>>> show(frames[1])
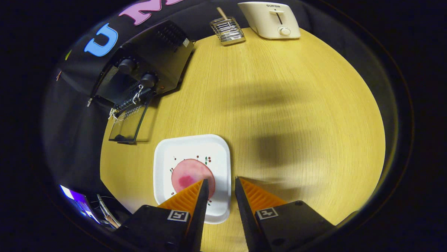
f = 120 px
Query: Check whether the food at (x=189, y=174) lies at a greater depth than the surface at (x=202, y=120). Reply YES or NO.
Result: NO
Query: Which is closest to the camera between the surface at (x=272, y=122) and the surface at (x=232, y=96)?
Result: surface at (x=272, y=122)
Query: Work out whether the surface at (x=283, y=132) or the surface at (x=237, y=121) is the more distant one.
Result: surface at (x=237, y=121)
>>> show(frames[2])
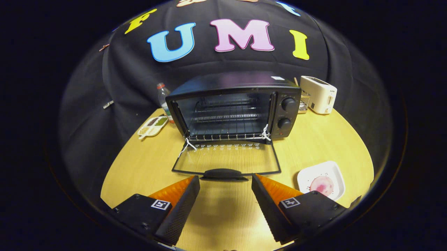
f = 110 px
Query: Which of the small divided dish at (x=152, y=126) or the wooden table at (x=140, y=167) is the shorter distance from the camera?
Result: wooden table
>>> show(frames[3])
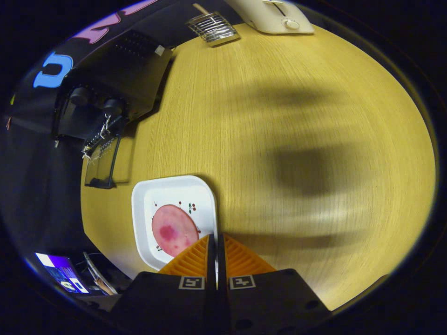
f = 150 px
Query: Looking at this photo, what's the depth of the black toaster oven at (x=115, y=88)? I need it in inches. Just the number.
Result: 6.3
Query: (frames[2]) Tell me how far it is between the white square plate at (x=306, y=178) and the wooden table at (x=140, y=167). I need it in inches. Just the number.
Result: 21.8
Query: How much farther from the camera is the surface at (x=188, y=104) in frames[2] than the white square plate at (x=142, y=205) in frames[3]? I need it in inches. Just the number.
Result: 5.6
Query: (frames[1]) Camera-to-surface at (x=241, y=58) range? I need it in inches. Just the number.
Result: 9.3
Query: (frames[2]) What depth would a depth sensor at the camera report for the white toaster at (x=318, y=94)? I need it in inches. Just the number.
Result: 14.3
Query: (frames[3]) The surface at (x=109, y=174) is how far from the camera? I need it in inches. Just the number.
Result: 8.7
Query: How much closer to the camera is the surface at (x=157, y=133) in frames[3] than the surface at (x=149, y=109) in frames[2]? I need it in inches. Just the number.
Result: 19.0
